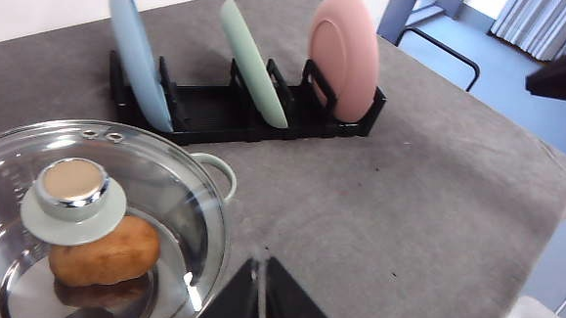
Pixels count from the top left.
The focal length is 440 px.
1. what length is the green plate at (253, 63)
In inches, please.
7.5 inches
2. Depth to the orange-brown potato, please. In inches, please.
15.3 inches
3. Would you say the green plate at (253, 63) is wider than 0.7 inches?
yes
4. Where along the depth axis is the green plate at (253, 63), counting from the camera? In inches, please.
23.0 inches
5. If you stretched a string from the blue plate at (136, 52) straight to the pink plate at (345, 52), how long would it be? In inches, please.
11.2 inches
